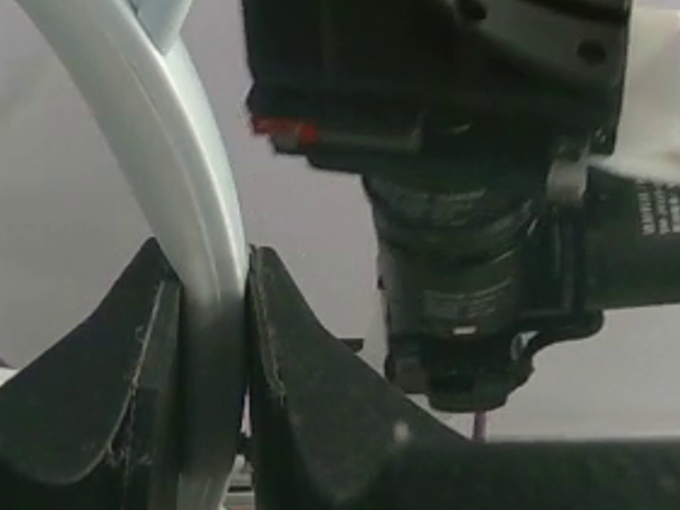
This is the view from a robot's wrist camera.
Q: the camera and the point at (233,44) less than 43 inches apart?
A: Yep
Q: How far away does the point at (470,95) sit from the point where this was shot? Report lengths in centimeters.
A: 25.5 centimeters
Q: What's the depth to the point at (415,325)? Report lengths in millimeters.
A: 359 millimeters
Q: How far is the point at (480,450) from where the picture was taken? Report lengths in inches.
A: 1.4 inches
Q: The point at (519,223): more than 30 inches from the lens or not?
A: Nope
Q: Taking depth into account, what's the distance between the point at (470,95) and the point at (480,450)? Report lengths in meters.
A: 0.227 meters
